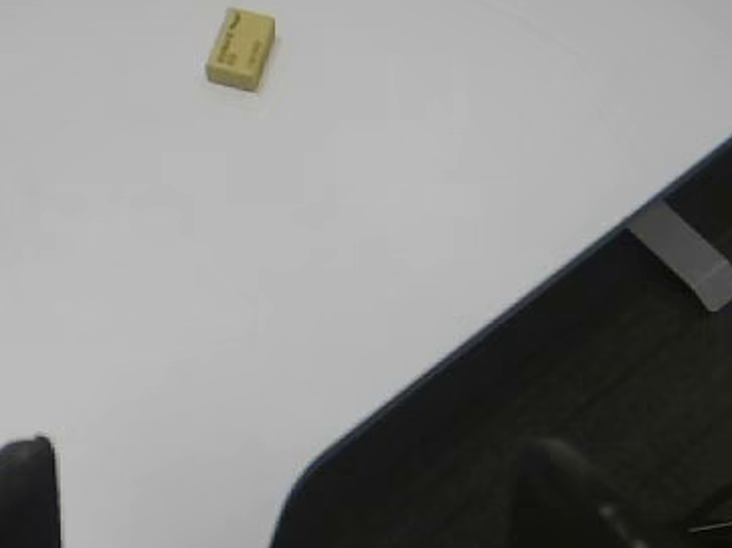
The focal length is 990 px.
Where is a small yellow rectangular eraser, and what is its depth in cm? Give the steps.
Pixel: (247, 33)
Endpoints: (217, 41), (266, 58)
Size in pixels = sqrt((266 - 217)^2 + (58 - 41)^2) = 52 px
Physical size ≈ 2.2 cm
Depth = focal length * physical size / size in pixels = 990 * 2.2 / 52 = 41.9 cm
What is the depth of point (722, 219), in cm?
120.6
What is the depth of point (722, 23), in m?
0.426
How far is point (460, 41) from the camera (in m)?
0.419
